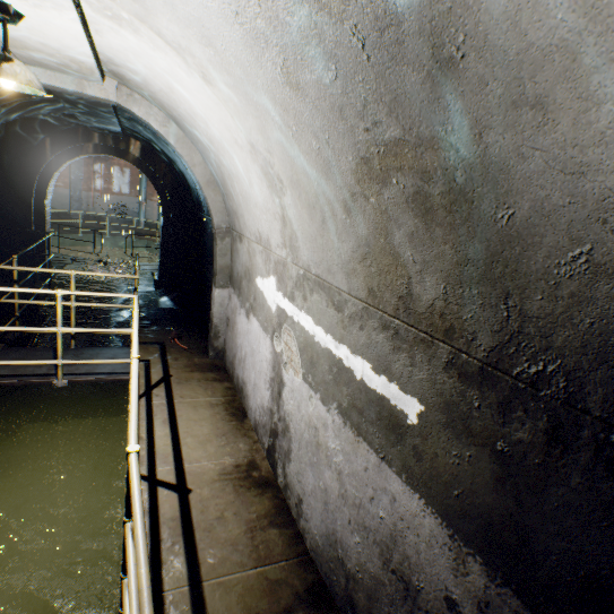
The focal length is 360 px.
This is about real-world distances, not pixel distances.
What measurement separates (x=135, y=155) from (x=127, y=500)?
1117 centimetres

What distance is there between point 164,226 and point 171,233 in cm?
31

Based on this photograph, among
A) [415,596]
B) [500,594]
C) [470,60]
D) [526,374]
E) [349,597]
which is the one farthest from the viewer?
[349,597]

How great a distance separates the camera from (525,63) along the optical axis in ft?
3.07

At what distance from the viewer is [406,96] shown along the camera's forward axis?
130 cm

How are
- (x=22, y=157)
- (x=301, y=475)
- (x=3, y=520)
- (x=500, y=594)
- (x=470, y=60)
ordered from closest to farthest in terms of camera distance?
(x=470, y=60), (x=500, y=594), (x=301, y=475), (x=3, y=520), (x=22, y=157)

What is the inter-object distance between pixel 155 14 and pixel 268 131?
941 mm

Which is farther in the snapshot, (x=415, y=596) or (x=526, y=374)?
(x=415, y=596)

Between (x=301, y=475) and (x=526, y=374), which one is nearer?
(x=526, y=374)

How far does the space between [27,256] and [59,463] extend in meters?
8.33

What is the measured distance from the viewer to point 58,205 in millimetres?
21738

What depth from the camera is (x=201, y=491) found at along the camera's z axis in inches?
135

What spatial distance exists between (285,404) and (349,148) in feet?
8.44

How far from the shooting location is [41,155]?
978 centimetres

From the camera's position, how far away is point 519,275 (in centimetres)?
130

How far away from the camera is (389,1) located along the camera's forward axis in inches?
43.1

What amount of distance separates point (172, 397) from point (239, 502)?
1.98 meters

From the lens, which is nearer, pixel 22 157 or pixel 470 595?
pixel 470 595

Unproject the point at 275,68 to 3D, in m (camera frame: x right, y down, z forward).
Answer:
(-0.16, -1.19, 1.81)

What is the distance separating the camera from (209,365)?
19.4ft

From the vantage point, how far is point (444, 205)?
57.1 inches

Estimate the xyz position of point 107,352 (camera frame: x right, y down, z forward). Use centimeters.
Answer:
(-324, 73, 576)

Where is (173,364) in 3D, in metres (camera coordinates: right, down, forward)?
(-2.15, 0.93, 5.73)
